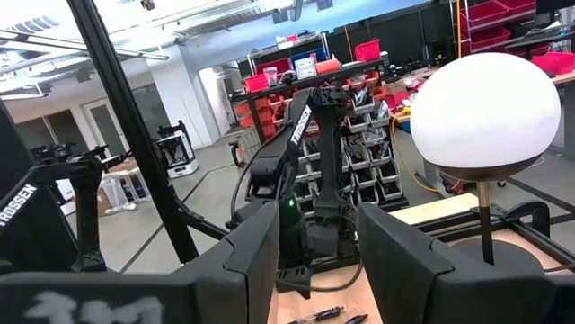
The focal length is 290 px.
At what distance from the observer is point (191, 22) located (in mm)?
5091

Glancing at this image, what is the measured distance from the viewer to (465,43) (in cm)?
364.4

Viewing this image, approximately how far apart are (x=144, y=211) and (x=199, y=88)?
2.563 m

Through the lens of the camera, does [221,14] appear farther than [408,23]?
Yes

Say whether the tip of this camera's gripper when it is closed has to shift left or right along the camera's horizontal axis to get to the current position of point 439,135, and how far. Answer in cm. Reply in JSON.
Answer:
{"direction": "right", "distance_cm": 21.5}

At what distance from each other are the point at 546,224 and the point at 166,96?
5.800 meters

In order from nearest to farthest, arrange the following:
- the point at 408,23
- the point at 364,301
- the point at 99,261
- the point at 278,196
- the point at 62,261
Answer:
the point at 278,196 < the point at 364,301 < the point at 99,261 < the point at 62,261 < the point at 408,23

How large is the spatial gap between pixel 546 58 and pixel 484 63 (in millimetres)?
2573

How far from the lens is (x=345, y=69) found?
2050 millimetres

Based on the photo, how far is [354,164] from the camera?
2.240 m

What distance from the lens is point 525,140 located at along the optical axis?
1.266ft

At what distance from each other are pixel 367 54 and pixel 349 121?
0.504 meters

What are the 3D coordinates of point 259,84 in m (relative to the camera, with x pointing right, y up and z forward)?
(-0.253, 0.684, 2.496)

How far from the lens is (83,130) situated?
5.047 metres

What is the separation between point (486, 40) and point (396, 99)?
209.0cm

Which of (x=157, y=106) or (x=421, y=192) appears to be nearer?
(x=421, y=192)

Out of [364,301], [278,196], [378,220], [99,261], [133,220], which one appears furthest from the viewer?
[133,220]

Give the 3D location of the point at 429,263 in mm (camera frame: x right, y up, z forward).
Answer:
(30, -21, 62)

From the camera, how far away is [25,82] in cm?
478.6

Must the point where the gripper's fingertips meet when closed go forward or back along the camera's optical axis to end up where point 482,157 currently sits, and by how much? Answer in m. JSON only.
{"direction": "forward", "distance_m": 0.296}

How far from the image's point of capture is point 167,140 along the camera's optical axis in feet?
17.278

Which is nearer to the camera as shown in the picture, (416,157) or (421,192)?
(421,192)

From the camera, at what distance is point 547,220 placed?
0.633 meters

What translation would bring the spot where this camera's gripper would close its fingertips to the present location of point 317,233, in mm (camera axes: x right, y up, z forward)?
(43, -111, 432)

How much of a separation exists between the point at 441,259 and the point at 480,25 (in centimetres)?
446.2

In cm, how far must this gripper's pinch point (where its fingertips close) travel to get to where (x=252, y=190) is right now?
40.7

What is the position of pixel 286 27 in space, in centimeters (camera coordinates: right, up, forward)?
(-4.6, 248.0, 527.2)
